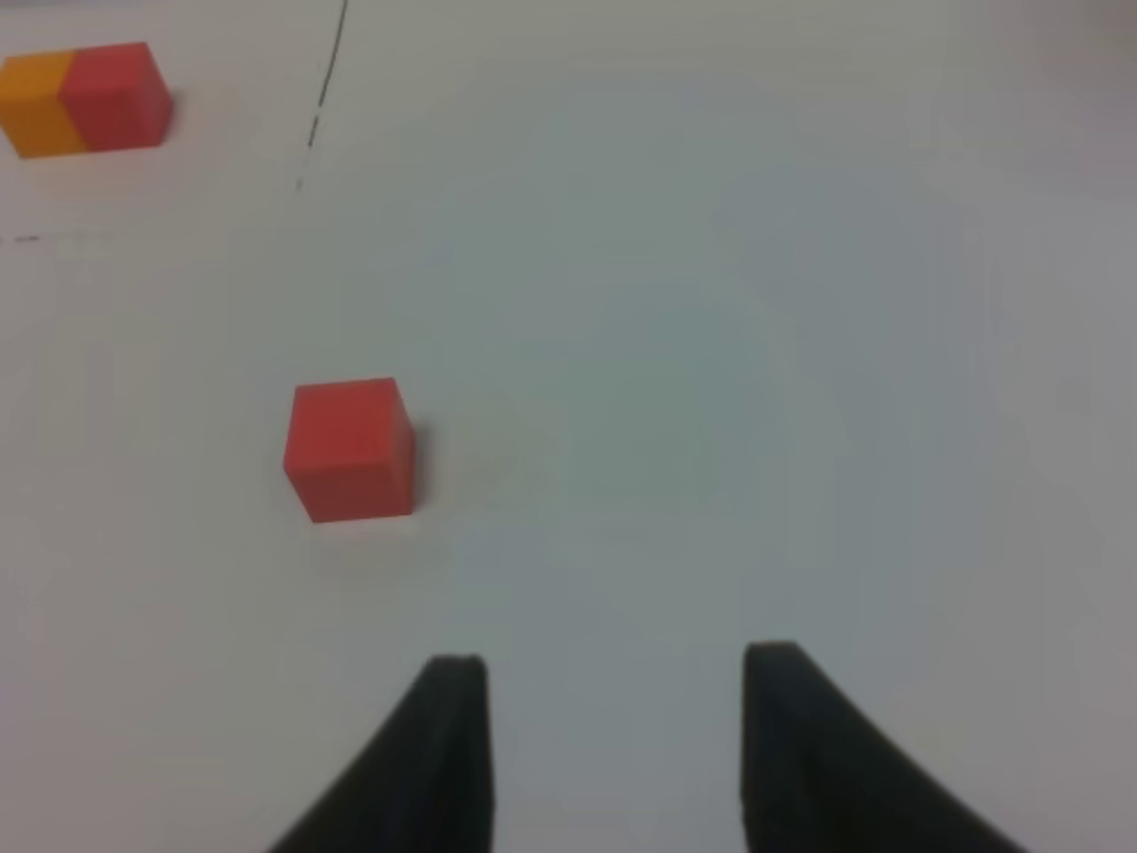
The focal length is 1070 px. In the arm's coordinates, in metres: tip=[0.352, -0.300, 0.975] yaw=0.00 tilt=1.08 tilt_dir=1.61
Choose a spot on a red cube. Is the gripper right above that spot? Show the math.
Red cube: pixel (349, 454)
Where the gripper would land: below the image
Gap right in the image ≈ -0.094 m
Gap up in the image ≈ 0.182 m
Image right, in the arm's axes = (cos(yaw), sin(yaw)) = (cos(0.00), sin(0.00)) = (1.000, 0.000)
Image up, in the arm's axes = (-sin(yaw), cos(yaw)) = (0.000, 1.000)
Move = gap right × image right + gap up × image up = -0.094 × (1.000, 0.000) + 0.182 × (0.000, 1.000) = (-0.094, 0.182) m
New position = tip + move = (0.352, -0.300) + (-0.094, 0.182) = (0.258, -0.118) m
Distance to move = √((-0.094)² + 0.182²) = 0.205 m
Lined up (within 0.02 m)? 0.205 ≥ 0.02, so no
